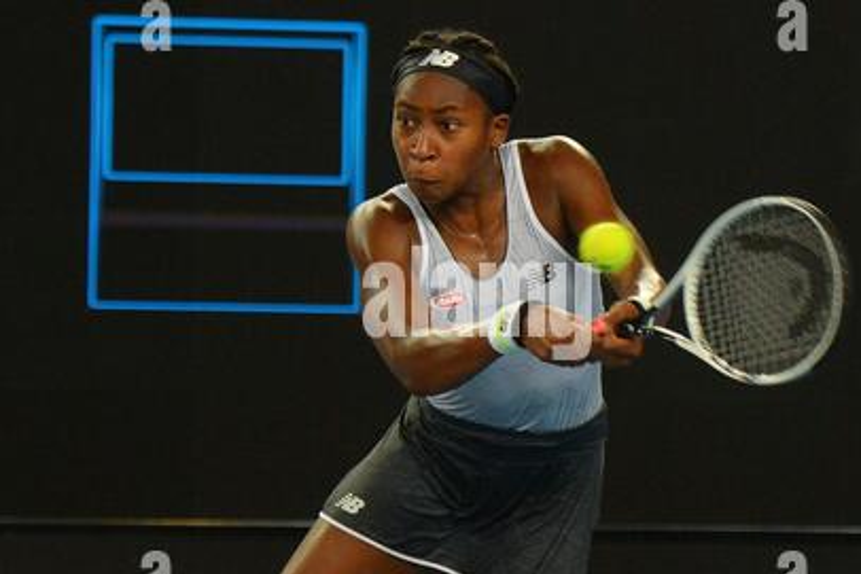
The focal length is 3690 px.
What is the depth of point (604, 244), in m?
6.805
